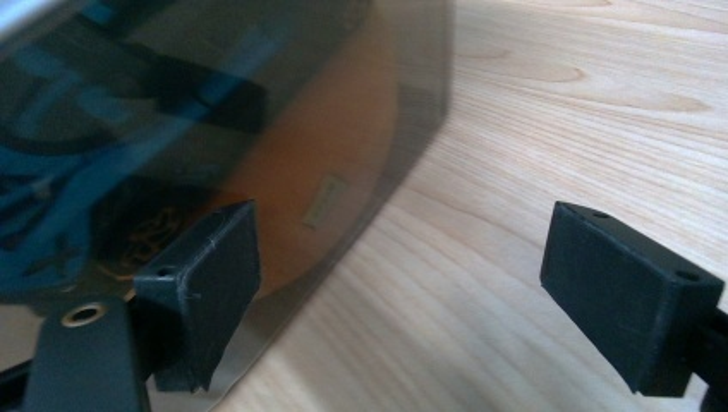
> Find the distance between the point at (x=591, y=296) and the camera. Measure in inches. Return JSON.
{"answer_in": 3.2}
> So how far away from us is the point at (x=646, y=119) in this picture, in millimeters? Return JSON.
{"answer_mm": 159}
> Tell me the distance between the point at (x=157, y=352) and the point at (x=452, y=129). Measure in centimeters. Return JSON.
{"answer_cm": 15.8}
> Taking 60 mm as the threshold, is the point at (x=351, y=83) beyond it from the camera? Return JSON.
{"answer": true}
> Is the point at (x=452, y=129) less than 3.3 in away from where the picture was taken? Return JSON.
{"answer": false}
